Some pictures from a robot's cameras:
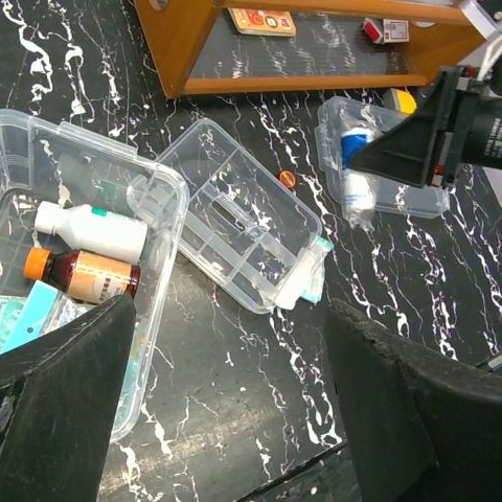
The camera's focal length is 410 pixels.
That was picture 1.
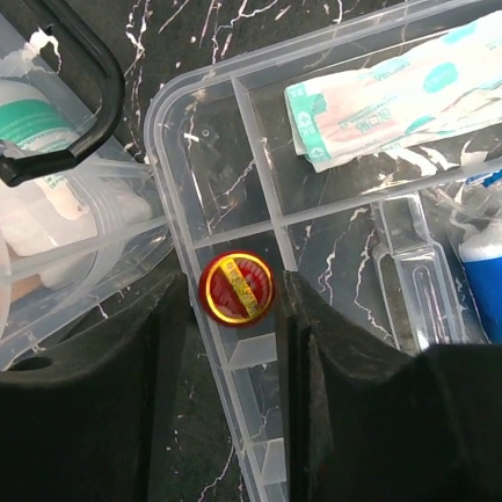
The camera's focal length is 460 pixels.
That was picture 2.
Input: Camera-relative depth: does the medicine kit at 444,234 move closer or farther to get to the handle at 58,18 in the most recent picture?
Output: closer
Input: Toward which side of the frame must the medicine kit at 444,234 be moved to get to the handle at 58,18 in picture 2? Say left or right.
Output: left
